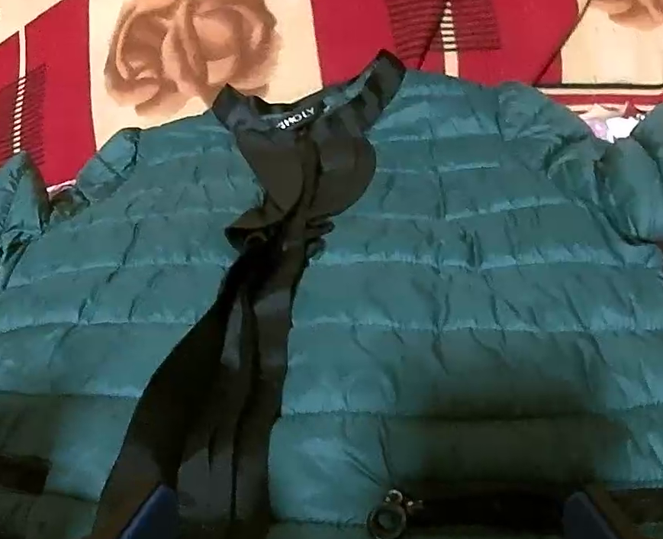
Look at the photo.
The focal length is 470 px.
The 3D distance between the surface at [354, 285] and the surface at [116, 166] comes to 30.1 centimeters.
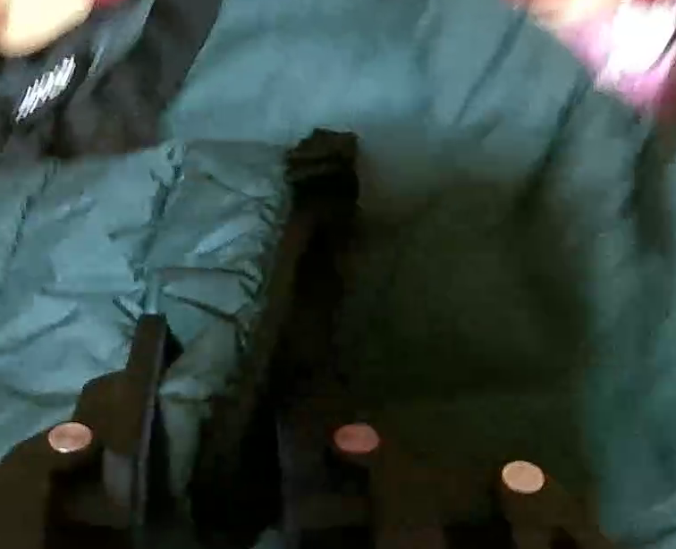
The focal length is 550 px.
The 3D distance between the surface at [615, 471] and the surface at [574, 173] comes to 9.4 centimeters.
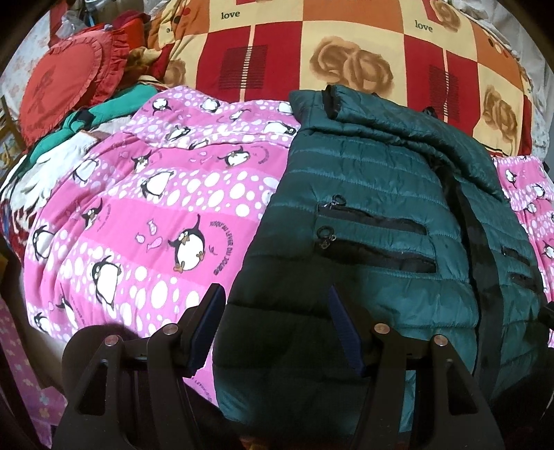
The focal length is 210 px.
The 3D distance between the surface at [417, 189] and the surface at [342, 377] comes to 21.3 centimeters.
